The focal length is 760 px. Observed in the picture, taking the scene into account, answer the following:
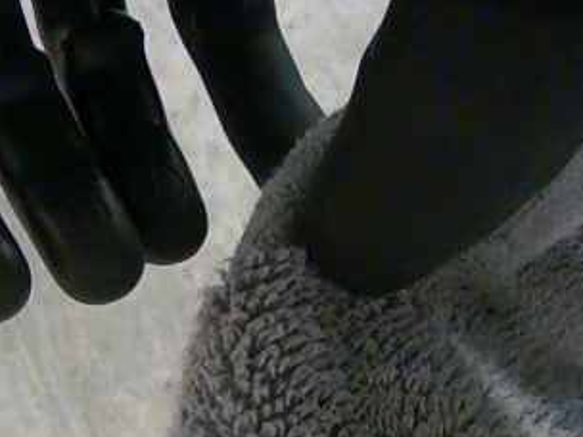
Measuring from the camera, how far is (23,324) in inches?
25.31

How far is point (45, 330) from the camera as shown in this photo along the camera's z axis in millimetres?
652

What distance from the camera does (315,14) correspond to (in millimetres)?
888

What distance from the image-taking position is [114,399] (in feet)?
2.203

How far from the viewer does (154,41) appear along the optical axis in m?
0.773

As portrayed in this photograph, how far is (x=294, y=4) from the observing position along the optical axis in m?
0.875
